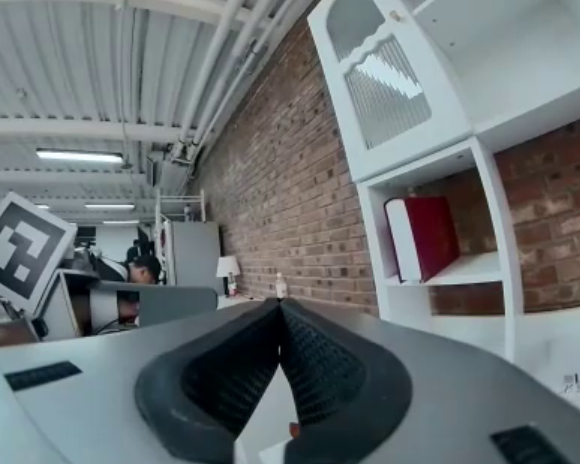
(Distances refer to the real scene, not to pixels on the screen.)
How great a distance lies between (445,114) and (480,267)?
313 millimetres

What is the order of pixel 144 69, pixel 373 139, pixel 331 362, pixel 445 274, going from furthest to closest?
pixel 144 69 > pixel 373 139 > pixel 445 274 > pixel 331 362

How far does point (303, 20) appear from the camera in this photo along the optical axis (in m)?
1.051

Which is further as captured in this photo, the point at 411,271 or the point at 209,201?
the point at 209,201

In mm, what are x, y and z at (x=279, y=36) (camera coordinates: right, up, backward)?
(-61, 1373, -1227)

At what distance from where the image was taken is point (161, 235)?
7.836ft

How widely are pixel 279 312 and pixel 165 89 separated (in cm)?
273.0

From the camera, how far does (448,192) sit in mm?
622

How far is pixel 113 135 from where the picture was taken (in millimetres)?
2227

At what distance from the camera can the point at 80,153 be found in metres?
2.087

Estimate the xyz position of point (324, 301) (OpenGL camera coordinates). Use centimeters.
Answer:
(17.7, -36.1, -116.9)

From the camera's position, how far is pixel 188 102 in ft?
7.252

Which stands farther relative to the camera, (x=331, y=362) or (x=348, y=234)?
(x=348, y=234)

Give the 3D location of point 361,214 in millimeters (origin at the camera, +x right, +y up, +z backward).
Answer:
(301, 66, -926)

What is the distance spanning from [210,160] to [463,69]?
286.2 cm

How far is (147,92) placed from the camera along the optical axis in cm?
189.0

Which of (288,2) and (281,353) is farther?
(288,2)

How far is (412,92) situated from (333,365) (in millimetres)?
522

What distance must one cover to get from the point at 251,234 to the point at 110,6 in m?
2.145

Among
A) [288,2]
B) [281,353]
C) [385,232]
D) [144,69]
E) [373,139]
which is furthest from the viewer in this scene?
[144,69]

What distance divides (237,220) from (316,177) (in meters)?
1.136

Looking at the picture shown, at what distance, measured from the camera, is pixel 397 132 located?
0.439 m

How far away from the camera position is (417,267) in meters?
0.411
